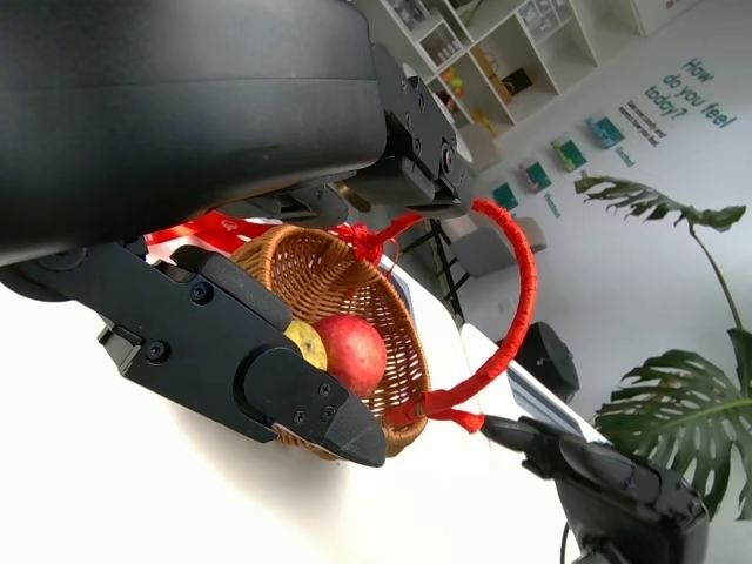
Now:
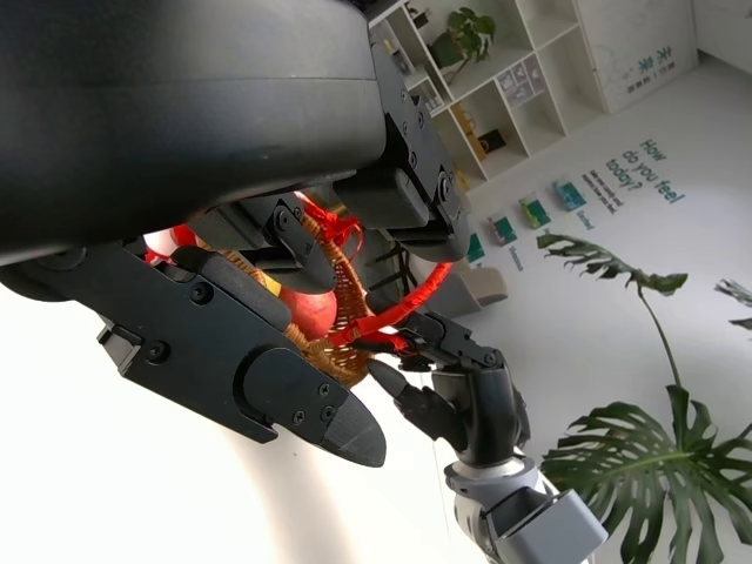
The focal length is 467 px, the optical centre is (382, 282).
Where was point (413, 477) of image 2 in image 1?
[465, 461]
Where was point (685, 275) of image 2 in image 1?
[743, 208]
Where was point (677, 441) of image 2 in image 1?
[742, 387]
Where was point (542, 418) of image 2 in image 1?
[591, 371]
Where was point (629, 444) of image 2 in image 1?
[689, 394]
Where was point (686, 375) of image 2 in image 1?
[746, 317]
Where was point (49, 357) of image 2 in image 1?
[46, 403]
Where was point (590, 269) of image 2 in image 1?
[635, 211]
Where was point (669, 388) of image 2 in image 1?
[730, 332]
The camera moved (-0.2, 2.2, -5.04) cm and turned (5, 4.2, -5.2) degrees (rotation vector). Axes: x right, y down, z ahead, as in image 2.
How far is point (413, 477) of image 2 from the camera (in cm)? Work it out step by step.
Match in image 1: (465, 461)
Lens distortion: small
Without the rotation = (465, 461) rotated by (-5, -4.2, 5.2) degrees = (414, 513)
Disparity in y = 513 - 477 = 36 px
Pixels from centre = 513 - 282 = 231 px
Depth = (focal length * move down - pixels from centre * move ahead) / disparity = (467 * 2.2 - 231 * (-5.04)) / 36 = (1027.4 - (-1164.24)) / 36 = 2191.64 / 36 = 60.9 cm
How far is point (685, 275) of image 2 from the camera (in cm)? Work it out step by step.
Match in image 1: (743, 208)
Lens distortion: small
Without the rotation = (743, 208) rotated by (-5, -4.2, 5.2) degrees = (692, 281)
Disparity in x = 692 - 685 = 7 px, too small to triangulate
Depth by eye ≈ 182.5 cm
